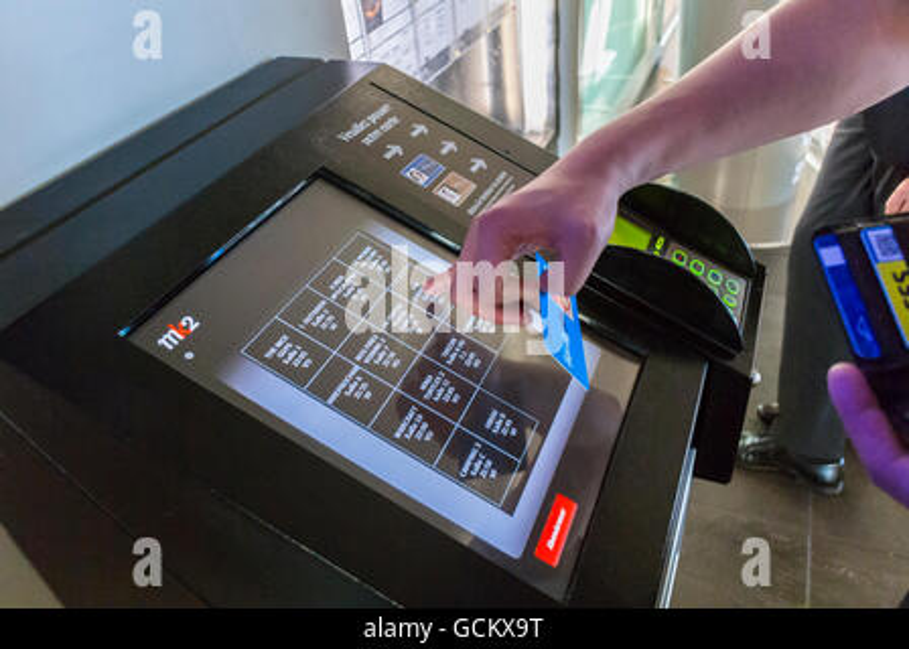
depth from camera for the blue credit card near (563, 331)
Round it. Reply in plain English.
Somewhere near 0.53 meters.
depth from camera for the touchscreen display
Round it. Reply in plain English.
Somewhere near 0.51 meters.
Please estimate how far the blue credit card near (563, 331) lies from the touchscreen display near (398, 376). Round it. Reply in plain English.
approx 0.09 meters
